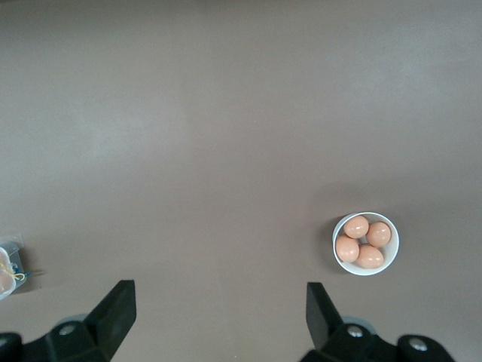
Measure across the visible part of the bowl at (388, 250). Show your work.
True size ≈ 11.5 cm
Edges: (365, 212), (365, 275)
Size in the image = 275 - 212 = 63 px
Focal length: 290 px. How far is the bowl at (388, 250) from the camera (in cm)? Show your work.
Depth = focal length * true size / size in the image = 290 * 11.5 / 63 = 52.9 cm
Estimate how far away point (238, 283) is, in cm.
58.4
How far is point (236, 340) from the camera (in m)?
0.600
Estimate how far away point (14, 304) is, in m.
0.598
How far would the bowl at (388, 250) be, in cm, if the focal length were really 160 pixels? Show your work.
Depth = focal length * true size / size in the image = 160 * 11.5 / 63 = 29.2 cm
